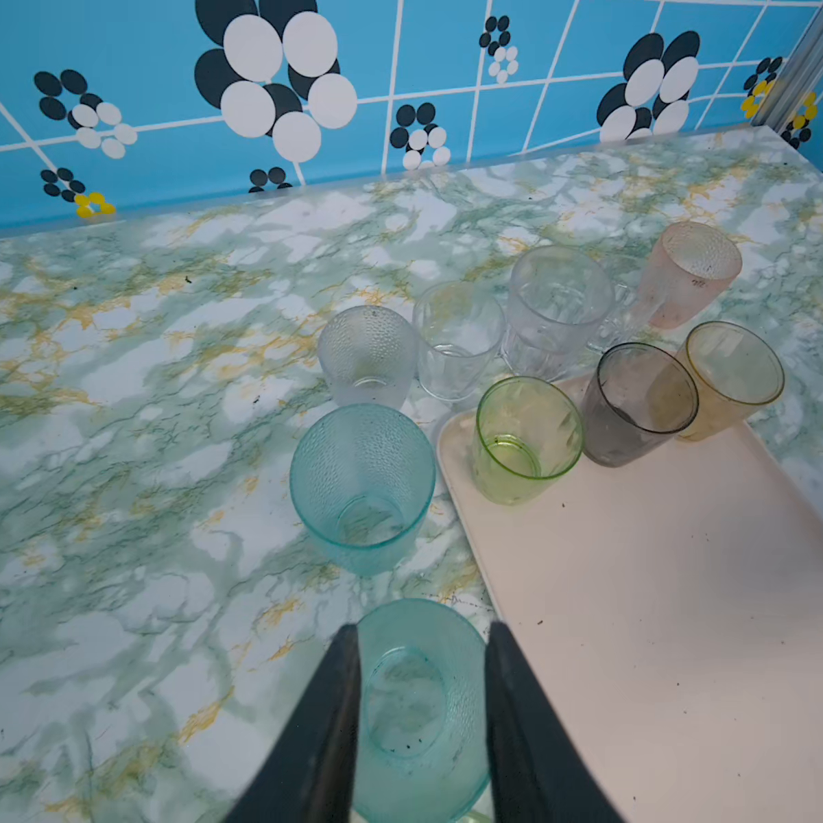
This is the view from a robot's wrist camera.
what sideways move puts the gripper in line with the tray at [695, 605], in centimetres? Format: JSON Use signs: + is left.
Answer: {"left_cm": -20.1}
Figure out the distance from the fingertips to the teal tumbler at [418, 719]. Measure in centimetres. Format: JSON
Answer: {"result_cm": 24.5}
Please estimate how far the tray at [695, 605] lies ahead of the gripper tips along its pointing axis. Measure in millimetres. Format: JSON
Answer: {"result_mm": 166}
